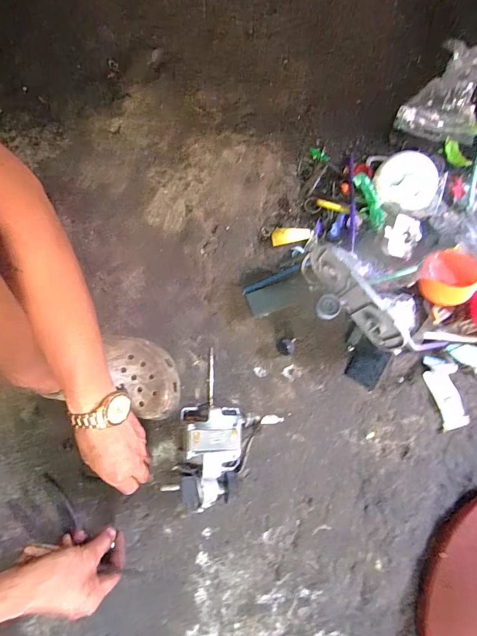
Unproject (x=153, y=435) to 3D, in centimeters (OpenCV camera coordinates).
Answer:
(-12.8, 17.7, 53.8)

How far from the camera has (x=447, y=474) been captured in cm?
50.5

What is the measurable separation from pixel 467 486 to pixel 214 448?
0.362 metres

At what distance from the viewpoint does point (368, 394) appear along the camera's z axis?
0.538m

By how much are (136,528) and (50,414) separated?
21.1cm

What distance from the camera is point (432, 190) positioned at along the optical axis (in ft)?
1.785

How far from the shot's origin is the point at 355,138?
617 mm

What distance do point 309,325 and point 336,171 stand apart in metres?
0.272

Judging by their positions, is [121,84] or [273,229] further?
[121,84]

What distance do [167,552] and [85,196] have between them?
22.88 inches

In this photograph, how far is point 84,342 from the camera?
0.389 meters

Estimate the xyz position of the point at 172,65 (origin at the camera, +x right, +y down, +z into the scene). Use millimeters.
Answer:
(-126, -485, 683)

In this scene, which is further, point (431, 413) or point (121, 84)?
point (121, 84)

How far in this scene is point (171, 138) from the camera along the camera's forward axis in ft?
2.116

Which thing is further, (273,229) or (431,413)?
(273,229)

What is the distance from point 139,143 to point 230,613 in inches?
29.59

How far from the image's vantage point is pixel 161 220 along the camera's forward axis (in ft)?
2.018

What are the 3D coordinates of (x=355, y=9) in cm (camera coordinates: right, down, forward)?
(21.9, -57.9, 66.8)

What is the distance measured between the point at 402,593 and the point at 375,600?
0.037 meters

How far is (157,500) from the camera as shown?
0.521 m

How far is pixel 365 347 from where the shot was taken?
21.67 inches
